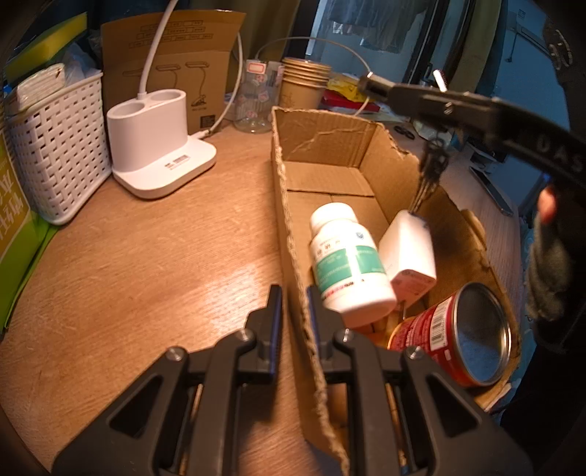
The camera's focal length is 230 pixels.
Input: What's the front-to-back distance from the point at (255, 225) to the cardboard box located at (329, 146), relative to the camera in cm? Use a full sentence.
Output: The range offset of the cardboard box located at (329, 146) beyond the point at (255, 225) is 5.9 cm.
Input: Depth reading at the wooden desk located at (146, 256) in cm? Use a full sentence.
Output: The camera is separated from the wooden desk located at (146, 256) by 13.9 cm.
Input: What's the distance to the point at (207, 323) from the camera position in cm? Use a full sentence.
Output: The estimated depth of the point at (207, 323) from the camera is 12.1 cm.
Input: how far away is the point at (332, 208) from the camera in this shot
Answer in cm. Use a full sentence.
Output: Measured from the camera, the point at (332, 208) is 14.9 cm away.
